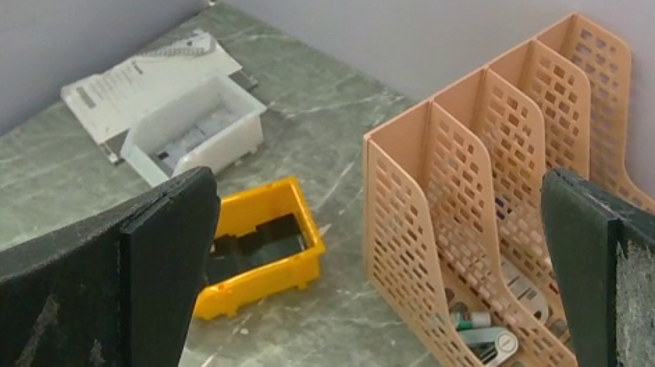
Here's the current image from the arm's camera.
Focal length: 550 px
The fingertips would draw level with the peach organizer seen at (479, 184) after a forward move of 210 mm.
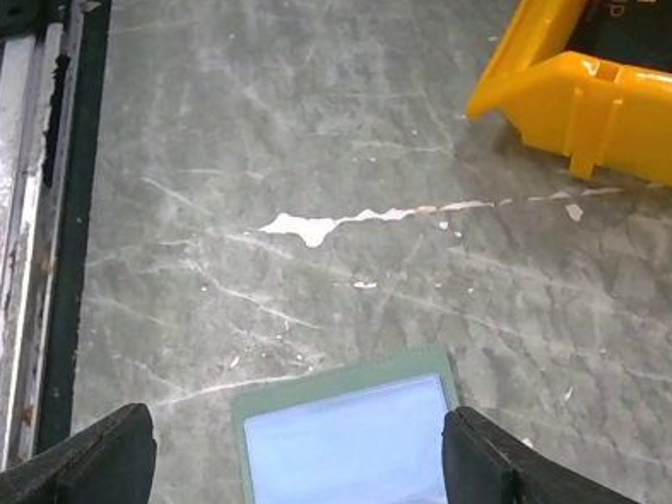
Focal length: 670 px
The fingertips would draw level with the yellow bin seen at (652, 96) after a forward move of 135 mm.
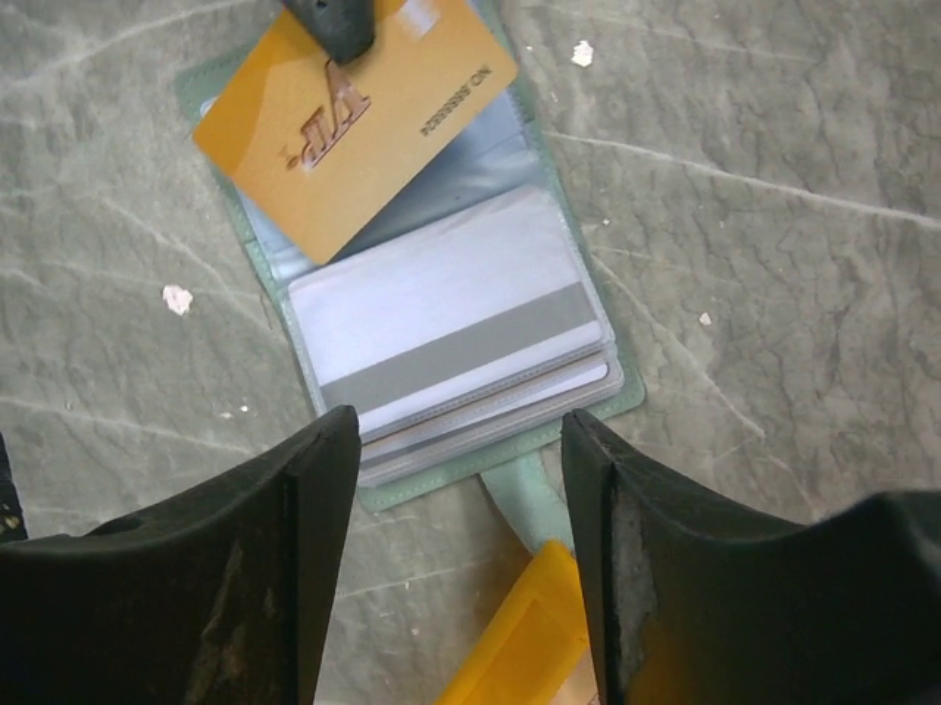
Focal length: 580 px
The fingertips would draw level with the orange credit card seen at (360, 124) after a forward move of 66 mm.
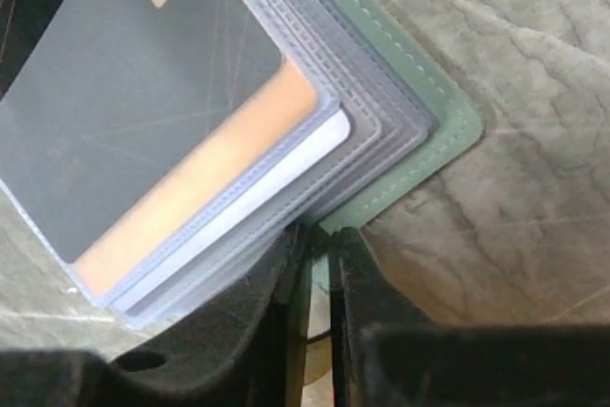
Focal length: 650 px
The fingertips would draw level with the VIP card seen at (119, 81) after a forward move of 14 mm.
